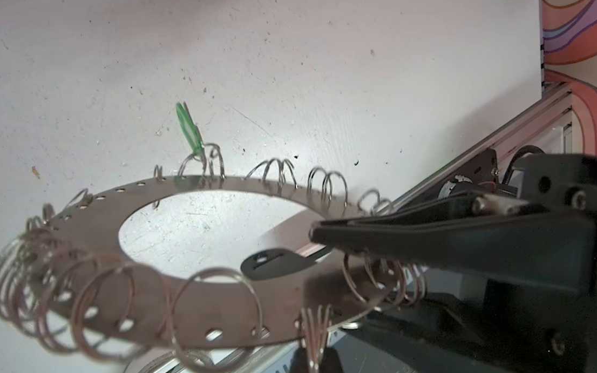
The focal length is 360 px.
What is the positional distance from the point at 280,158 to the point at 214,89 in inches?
3.81

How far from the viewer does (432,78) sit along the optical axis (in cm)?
45.9

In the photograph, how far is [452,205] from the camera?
0.464 feet

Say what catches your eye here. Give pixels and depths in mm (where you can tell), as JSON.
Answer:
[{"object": "tabletop", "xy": [14, 14], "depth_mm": 264}, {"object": "keyring", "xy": [105, 218]}, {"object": "black-tagged key", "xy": [271, 266]}]

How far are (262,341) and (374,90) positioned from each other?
1.214 feet

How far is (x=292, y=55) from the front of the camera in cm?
36.5

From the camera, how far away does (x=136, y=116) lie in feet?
1.042

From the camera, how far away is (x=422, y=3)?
42.1 centimetres

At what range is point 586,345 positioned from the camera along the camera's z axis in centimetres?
9.7

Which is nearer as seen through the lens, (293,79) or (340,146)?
(293,79)

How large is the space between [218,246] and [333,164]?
0.155 meters

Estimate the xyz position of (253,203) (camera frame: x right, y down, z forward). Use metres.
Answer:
(-0.047, 0.016, 0.393)

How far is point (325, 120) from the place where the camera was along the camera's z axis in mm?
404

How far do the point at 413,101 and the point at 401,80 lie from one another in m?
0.034

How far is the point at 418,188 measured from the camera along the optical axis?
498 mm

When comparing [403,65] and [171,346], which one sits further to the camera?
[403,65]

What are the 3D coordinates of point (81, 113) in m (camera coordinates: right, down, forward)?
(-0.175, -0.057, 0.299)

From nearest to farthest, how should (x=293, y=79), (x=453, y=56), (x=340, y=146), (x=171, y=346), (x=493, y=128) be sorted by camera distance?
(x=171, y=346)
(x=293, y=79)
(x=340, y=146)
(x=453, y=56)
(x=493, y=128)
